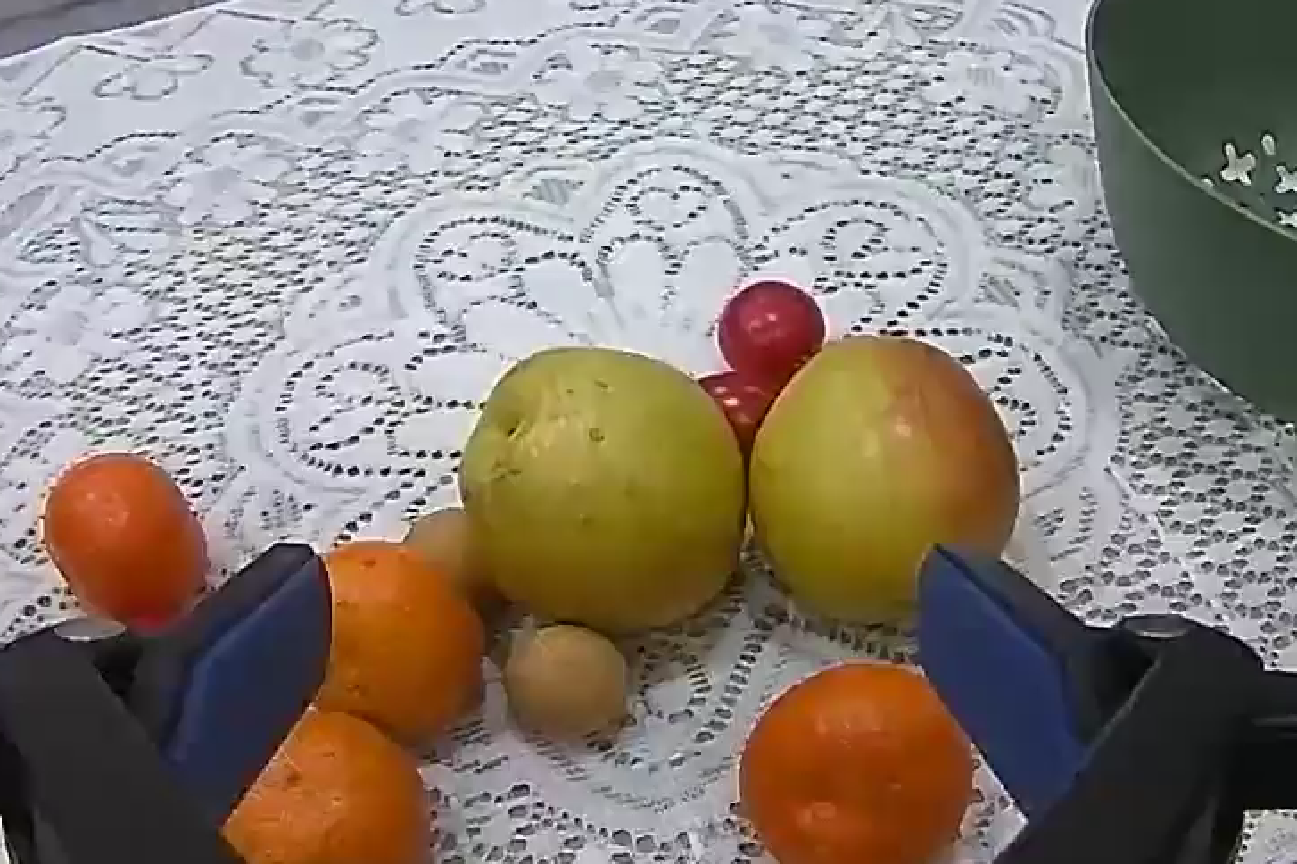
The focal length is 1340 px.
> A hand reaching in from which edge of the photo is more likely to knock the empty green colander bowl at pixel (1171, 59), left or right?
right
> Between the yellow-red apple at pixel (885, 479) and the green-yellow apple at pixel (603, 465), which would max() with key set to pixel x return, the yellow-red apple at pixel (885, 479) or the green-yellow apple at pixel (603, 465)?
the yellow-red apple
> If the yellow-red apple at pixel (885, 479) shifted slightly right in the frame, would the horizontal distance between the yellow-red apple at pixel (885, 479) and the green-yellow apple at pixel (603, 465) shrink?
no
